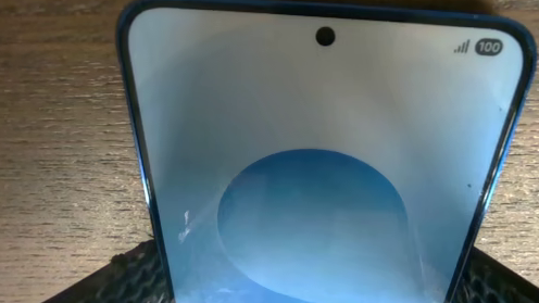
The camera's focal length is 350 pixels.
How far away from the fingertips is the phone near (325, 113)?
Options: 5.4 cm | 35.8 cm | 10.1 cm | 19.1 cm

5.4 cm

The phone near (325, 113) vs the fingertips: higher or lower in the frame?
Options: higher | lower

higher

